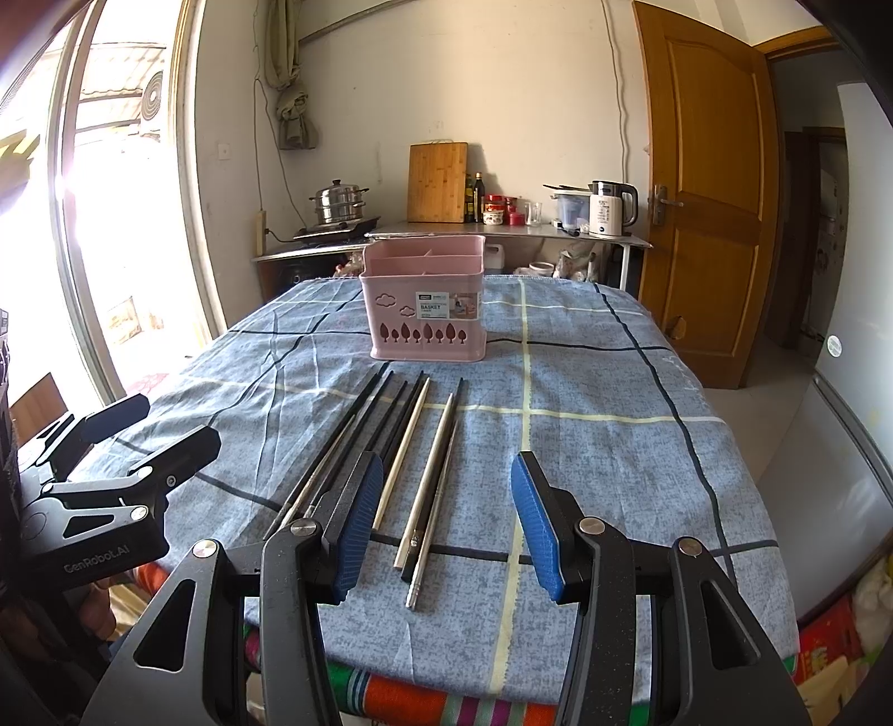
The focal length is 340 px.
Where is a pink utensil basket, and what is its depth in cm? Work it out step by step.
Position in the image: (423, 286)
Edges: (364, 299), (481, 297)
Apparent size = sqrt((481 - 364)^2 + (299 - 297)^2) = 117 px
Real size ≈ 14.0 cm
Distance = focal length * real size / apparent size = 340 * 14.0 / 117 = 40.7 cm
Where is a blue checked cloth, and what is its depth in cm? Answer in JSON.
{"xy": [578, 376], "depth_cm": 36.3}
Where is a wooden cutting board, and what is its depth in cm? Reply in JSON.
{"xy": [435, 197], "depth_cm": 159.6}
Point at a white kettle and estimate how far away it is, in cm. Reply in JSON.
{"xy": [609, 220], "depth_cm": 114.0}
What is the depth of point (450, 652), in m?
0.14
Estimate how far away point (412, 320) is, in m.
0.41
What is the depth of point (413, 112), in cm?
142.8
